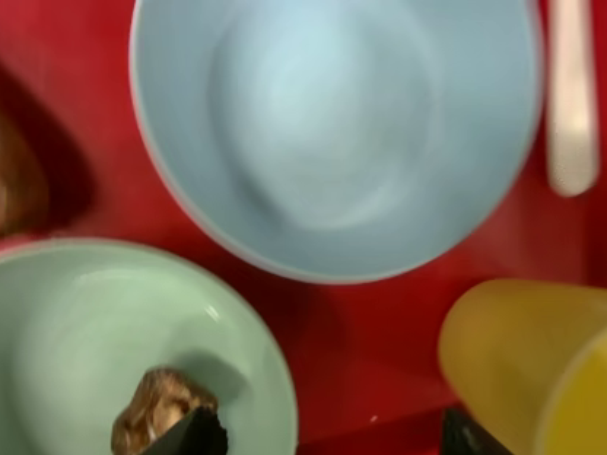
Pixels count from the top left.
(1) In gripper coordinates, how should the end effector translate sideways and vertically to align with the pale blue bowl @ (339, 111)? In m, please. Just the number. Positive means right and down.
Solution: (0.003, -0.045)
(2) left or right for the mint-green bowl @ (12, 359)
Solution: left
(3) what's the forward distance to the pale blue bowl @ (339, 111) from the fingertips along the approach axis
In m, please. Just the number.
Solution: 0.119
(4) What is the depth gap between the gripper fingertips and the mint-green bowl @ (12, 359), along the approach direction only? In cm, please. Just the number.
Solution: 5.8
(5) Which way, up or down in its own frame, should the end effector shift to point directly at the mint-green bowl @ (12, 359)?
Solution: down
